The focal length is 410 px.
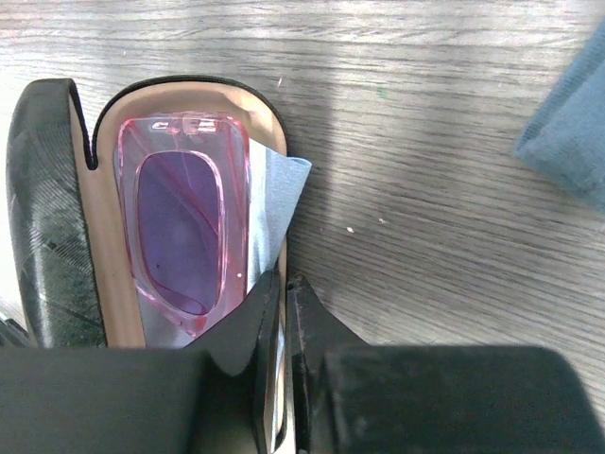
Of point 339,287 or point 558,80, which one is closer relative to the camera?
point 558,80

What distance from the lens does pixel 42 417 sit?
30 mm

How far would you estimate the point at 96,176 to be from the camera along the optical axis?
119 mm

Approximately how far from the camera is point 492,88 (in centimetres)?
9.6

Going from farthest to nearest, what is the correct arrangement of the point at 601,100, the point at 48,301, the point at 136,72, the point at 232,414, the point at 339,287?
1. the point at 136,72
2. the point at 339,287
3. the point at 48,301
4. the point at 601,100
5. the point at 232,414

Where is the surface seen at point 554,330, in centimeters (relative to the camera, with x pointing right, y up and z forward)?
(6.5, -2.7, 10.6)

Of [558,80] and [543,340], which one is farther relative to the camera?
[543,340]

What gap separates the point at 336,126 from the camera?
0.122 meters

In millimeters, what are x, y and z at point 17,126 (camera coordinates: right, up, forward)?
(-76, 27, 106)

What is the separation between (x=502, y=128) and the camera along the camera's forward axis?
0.097m

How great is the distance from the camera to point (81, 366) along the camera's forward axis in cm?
3.2

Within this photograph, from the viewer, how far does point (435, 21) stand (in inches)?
3.84

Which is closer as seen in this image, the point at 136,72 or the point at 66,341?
the point at 66,341

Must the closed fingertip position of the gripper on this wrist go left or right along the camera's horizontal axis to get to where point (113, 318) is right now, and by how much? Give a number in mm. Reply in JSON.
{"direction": "left", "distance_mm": 47}

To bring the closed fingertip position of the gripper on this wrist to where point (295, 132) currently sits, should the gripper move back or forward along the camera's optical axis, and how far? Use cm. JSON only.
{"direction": "back", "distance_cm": 1.8}

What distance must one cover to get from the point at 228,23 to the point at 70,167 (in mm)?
68

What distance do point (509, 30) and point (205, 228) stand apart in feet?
0.322

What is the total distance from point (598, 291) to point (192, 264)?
0.373 ft

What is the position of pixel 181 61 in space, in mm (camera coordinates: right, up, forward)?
(-44, 61, 148)

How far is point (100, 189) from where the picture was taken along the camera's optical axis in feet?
0.395

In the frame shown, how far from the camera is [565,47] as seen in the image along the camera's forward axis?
86 mm

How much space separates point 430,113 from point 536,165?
2.9 centimetres

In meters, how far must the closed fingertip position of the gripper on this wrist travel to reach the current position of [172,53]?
0.093

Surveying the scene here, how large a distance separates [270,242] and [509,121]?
7.4cm

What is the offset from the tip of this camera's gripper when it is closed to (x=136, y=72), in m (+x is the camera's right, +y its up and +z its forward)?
(-0.060, 0.083, 0.016)

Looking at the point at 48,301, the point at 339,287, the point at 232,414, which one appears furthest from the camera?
the point at 339,287

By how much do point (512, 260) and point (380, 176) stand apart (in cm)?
4.1
